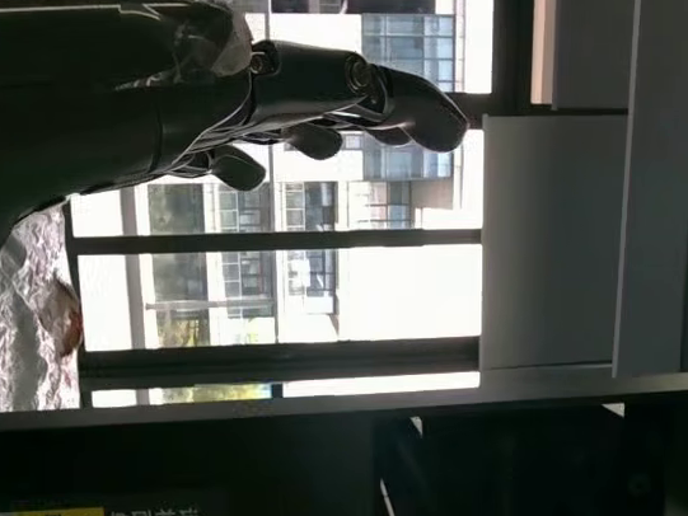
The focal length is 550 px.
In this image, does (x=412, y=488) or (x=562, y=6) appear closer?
(x=412, y=488)

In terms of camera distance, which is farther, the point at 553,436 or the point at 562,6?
the point at 562,6

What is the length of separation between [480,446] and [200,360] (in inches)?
56.75

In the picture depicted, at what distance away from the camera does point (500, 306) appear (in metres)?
1.56

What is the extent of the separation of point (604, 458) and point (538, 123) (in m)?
1.36

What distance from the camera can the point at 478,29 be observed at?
63.02 inches

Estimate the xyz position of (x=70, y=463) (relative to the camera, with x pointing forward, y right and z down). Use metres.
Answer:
(0.327, -0.170, 0.127)

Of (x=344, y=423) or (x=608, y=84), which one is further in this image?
(x=608, y=84)

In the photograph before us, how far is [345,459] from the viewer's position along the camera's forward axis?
0.34m

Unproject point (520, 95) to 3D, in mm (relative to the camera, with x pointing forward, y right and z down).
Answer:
(1590, 502, -461)

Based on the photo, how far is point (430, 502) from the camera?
340 millimetres

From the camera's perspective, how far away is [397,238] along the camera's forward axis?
166.0cm

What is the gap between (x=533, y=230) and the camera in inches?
61.19

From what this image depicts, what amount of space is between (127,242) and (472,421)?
151.5 cm

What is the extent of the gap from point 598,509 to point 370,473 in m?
0.15

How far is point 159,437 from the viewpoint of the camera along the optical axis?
1.083 feet

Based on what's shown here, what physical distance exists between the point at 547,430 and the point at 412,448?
0.279ft

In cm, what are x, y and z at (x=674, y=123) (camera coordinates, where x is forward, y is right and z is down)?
(140.6, 83.1, -33.7)

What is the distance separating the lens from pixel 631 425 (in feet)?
1.12

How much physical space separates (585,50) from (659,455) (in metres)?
1.46

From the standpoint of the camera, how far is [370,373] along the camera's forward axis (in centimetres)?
167.7
